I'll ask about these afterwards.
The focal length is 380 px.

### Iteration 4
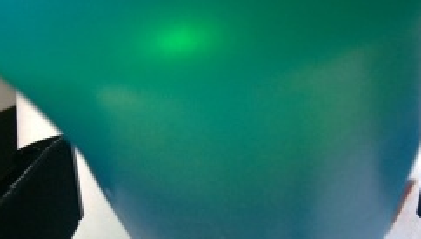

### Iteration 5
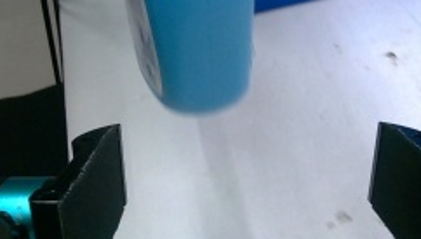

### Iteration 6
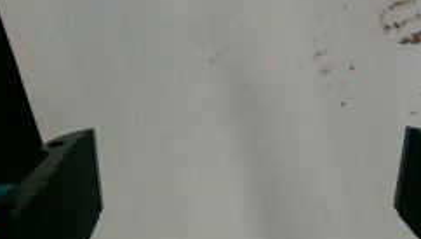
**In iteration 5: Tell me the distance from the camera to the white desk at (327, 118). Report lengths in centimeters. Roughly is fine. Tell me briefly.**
Maybe 27 centimeters.

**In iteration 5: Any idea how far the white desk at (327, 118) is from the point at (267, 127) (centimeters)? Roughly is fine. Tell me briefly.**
The distance is about 4 centimeters.

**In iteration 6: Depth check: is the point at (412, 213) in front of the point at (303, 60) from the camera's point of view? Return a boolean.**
True

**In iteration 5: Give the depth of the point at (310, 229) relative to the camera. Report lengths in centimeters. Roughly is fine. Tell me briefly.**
I'd estimate 23 centimeters.

